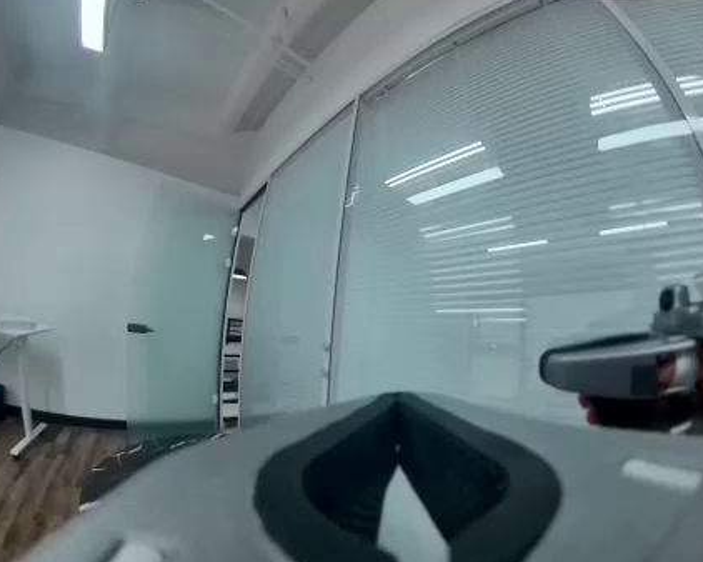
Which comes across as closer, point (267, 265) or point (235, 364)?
point (267, 265)

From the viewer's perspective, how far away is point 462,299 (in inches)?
23.05

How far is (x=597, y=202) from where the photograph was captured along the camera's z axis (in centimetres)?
36.4

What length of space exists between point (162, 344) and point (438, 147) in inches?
103.10

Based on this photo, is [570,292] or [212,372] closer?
[570,292]

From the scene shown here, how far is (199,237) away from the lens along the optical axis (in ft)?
7.648

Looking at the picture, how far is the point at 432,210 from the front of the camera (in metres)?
0.690

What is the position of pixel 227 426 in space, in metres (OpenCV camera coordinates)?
(-1.357, 1.550, 2.419)

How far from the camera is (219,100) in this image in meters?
2.349

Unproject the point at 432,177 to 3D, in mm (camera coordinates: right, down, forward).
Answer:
(243, -318, 706)

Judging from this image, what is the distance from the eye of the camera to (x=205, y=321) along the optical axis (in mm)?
2351

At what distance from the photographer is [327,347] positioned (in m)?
0.926

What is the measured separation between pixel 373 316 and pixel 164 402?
2.413 m

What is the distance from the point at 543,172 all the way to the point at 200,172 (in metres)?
3.054

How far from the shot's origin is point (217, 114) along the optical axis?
2549mm

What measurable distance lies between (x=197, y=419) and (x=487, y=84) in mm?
3217

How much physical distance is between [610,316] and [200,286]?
2.808 meters

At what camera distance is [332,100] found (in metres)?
1.291

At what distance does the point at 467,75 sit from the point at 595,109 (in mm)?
457

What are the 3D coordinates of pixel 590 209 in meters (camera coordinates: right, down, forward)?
(0.493, -0.148, 0.375)

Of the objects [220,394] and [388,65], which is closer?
[388,65]

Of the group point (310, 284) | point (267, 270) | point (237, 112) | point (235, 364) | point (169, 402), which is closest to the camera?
point (310, 284)

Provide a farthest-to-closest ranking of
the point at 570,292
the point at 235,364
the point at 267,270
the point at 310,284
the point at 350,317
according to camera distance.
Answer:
1. the point at 235,364
2. the point at 267,270
3. the point at 310,284
4. the point at 350,317
5. the point at 570,292
